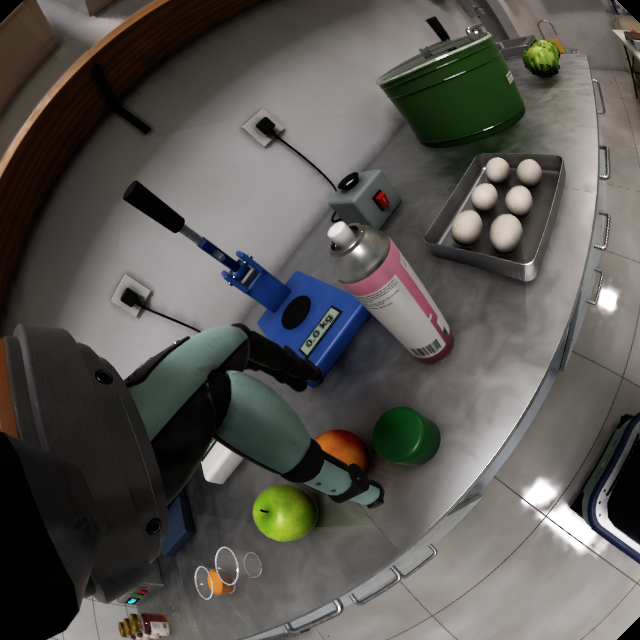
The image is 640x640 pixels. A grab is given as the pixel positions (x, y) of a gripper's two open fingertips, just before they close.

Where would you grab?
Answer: [[448, 243], [491, 225]]

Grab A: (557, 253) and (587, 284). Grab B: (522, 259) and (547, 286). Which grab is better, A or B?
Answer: B

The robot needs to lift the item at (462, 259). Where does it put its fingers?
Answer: [[534, 245], [552, 266]]

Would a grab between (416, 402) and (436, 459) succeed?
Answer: Yes

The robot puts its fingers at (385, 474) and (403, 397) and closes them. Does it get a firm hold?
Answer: Yes

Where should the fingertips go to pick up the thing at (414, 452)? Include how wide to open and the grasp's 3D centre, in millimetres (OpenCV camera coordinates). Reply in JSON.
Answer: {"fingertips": [[395, 472], [423, 404]], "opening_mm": 75, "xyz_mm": [90, 119, 235]}

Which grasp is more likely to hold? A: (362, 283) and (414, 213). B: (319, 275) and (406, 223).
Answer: B

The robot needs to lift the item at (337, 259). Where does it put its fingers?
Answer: [[334, 290], [385, 223]]

